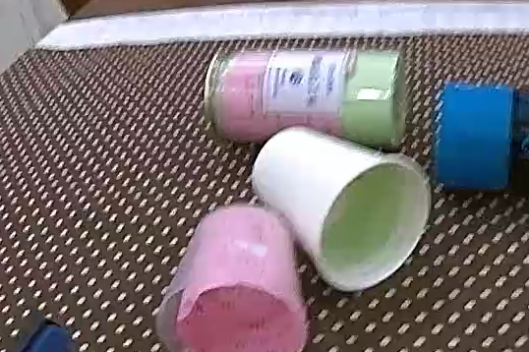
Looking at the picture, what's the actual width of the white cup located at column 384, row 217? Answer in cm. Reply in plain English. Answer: The real-world width of the white cup located at column 384, row 217 is close to 6.5 cm.
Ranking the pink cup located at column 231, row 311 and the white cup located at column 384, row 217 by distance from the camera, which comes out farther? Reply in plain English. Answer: Of the pair the pink cup located at column 231, row 311 and the white cup located at column 384, row 217, the one farther out is the white cup.
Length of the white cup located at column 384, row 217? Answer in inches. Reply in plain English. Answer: The actual length of the white cup located at column 384, row 217 is close to 3.9 in.
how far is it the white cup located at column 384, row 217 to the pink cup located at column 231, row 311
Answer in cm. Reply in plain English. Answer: distance from the white cup located at column 384, row 217 to the pink cup located at column 231, row 311 is roughly 11.1 cm
